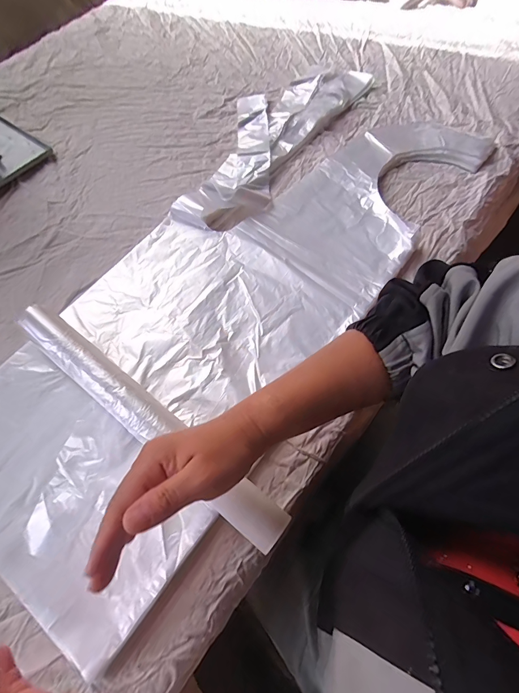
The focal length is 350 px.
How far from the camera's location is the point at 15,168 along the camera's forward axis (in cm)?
58.3

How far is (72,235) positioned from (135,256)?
0.117 m

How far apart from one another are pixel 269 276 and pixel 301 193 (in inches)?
6.00

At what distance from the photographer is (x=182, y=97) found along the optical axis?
2.123 ft

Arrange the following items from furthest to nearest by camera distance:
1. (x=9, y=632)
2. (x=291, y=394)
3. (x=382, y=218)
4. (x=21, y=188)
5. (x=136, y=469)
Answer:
1. (x=21, y=188)
2. (x=382, y=218)
3. (x=9, y=632)
4. (x=291, y=394)
5. (x=136, y=469)

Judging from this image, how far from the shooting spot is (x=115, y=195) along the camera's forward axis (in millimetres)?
551

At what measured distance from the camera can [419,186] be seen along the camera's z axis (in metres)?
0.527

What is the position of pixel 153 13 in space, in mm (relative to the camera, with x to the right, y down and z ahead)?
(-232, -730, 773)

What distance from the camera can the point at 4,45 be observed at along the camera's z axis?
107.1cm

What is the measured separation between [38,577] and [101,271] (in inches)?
14.10

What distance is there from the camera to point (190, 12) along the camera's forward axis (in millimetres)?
778

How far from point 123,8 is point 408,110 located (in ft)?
2.279

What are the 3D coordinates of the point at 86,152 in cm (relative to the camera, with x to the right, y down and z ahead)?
(-29.3, -32.9, 59.7)

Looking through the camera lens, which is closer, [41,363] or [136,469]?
[136,469]

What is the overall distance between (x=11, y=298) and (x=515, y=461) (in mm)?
563

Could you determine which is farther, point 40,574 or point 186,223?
point 186,223

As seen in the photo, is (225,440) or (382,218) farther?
(382,218)

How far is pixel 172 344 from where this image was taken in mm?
428

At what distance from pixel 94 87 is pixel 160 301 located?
521 millimetres

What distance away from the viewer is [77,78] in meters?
0.685

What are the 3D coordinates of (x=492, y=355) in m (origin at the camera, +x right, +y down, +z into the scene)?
(0.129, 0.005, 0.195)

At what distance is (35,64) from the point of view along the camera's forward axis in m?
0.718

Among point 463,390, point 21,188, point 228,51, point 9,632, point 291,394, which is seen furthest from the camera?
point 228,51
